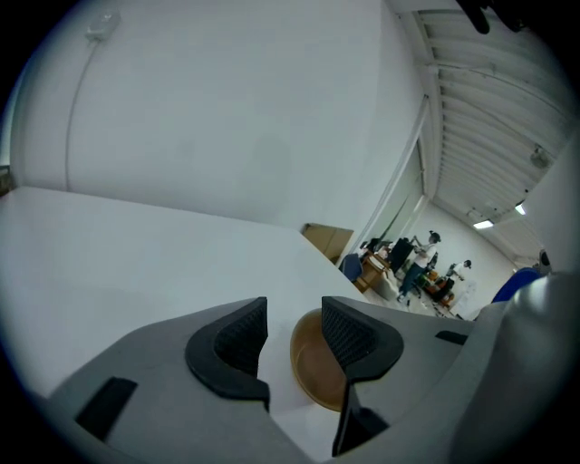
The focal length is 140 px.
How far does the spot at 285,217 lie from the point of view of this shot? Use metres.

0.678 metres

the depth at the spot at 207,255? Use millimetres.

240 millimetres

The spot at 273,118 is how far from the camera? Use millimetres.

390 millimetres

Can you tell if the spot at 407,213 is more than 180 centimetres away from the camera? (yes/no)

yes

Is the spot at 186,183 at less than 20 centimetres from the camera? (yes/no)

no

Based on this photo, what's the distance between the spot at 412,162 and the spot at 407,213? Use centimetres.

163.9 centimetres

